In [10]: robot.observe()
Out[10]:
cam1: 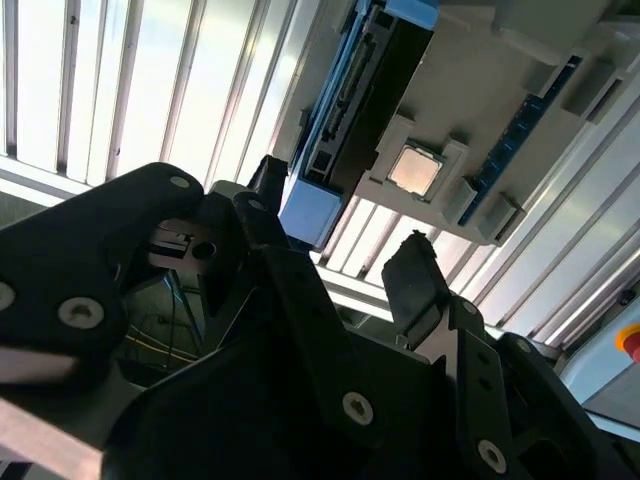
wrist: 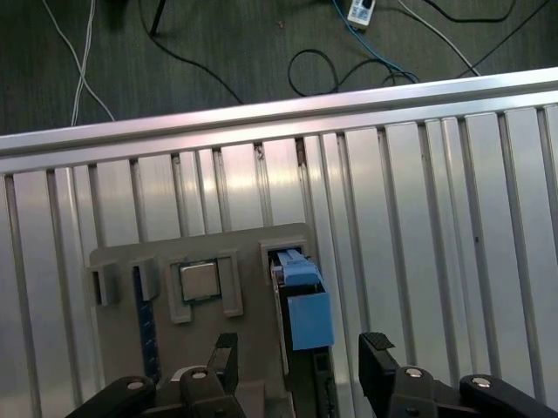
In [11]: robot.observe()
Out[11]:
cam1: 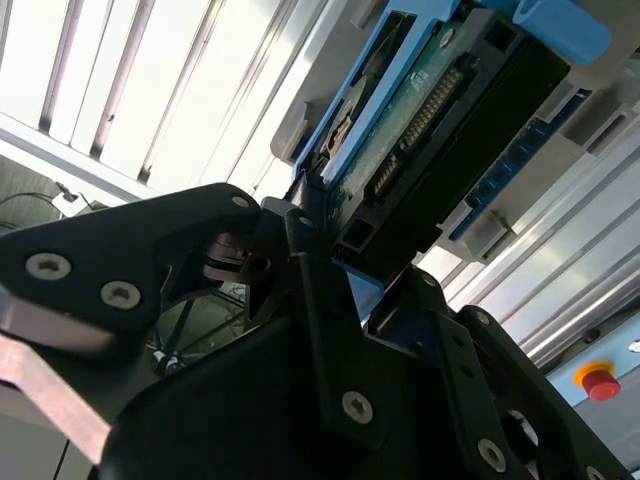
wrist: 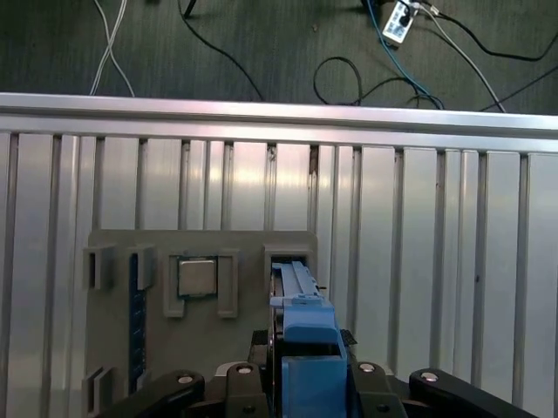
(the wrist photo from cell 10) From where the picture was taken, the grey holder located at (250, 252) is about 31.9 cm away.
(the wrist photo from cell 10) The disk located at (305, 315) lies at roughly 17.0 cm from the camera.
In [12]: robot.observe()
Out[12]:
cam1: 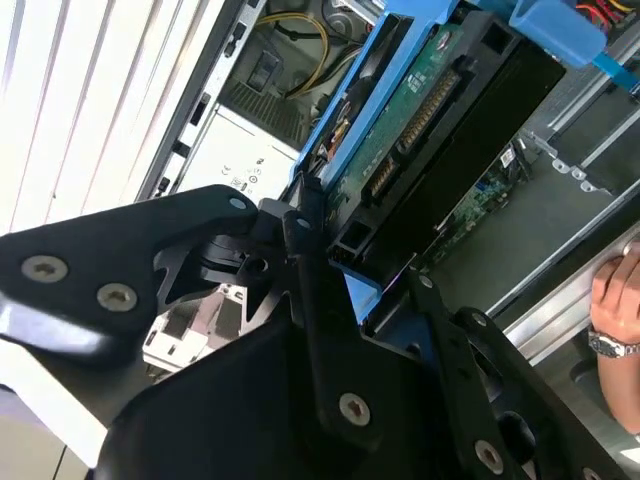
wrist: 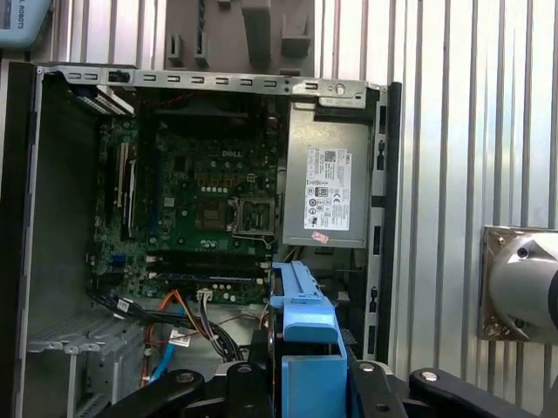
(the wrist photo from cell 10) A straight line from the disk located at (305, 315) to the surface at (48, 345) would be 28.8 cm long.
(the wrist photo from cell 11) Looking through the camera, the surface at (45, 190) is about 31.9 cm away.
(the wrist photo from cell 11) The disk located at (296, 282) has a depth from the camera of 18.6 cm.
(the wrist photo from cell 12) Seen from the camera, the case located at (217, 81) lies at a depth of 31.4 cm.
